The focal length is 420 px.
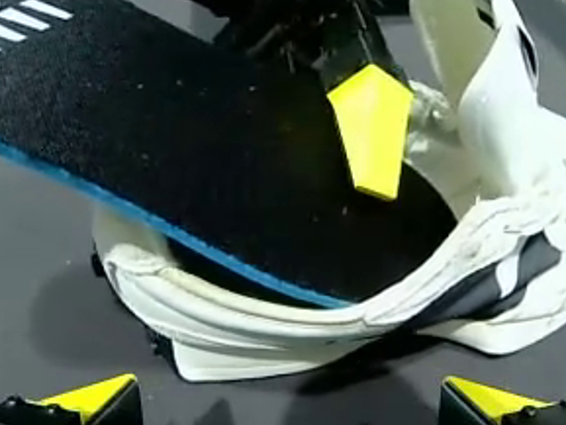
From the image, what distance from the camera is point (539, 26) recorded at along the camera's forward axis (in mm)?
335

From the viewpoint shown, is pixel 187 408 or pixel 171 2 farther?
pixel 171 2

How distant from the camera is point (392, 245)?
0.131 metres

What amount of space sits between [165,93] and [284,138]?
37 millimetres

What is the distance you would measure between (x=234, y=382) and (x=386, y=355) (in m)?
0.076

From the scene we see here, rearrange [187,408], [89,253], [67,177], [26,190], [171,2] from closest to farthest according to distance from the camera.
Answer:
1. [67,177]
2. [187,408]
3. [89,253]
4. [26,190]
5. [171,2]

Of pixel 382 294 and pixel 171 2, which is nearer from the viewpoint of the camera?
pixel 382 294

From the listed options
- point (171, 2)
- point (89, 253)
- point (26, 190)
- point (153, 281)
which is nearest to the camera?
point (153, 281)

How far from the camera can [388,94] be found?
0.130 metres

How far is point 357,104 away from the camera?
0.420 ft

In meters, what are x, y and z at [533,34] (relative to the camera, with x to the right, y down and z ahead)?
(0.242, -0.180, 0.326)

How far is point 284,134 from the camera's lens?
0.119 metres

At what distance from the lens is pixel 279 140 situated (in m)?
0.116

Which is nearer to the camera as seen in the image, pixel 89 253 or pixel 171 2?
pixel 89 253

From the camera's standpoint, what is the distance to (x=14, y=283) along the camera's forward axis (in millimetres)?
221

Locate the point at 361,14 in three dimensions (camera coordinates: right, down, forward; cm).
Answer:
(2.9, -7.6, 14.4)

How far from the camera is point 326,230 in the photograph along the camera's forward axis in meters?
0.116

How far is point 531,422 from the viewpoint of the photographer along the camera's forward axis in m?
0.060

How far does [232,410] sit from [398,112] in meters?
0.150

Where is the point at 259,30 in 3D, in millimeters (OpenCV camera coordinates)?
(-11, -81, 172)

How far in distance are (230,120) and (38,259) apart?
0.193 m

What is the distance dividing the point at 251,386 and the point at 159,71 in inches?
5.83

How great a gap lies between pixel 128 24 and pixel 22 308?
0.642 ft
